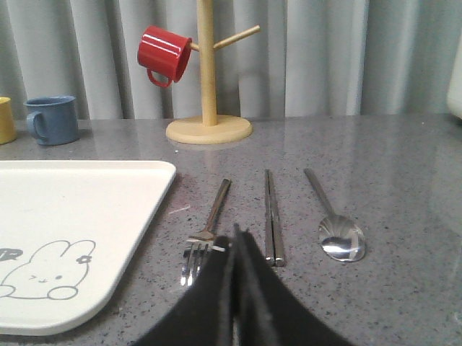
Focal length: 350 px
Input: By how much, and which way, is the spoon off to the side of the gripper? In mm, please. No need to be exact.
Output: Right 91 mm.
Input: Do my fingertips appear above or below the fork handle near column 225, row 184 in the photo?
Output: Below.
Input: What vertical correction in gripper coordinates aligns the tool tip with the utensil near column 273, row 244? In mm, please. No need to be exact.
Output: Down 94 mm.
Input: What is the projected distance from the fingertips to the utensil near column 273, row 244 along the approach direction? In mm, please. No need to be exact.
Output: 154 mm.
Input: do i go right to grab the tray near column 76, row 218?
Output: No.
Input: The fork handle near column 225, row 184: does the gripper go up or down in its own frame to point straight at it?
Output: Down.
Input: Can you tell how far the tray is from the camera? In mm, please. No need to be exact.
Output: 346 mm.
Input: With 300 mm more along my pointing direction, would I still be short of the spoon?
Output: No.
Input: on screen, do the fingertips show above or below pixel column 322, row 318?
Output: Above.
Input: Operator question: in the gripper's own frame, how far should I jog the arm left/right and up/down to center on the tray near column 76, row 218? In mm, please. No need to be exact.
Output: Left 152 mm; down 99 mm.
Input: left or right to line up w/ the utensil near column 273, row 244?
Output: Right.
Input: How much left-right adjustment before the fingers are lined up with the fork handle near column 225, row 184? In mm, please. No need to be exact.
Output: Left 9 mm.
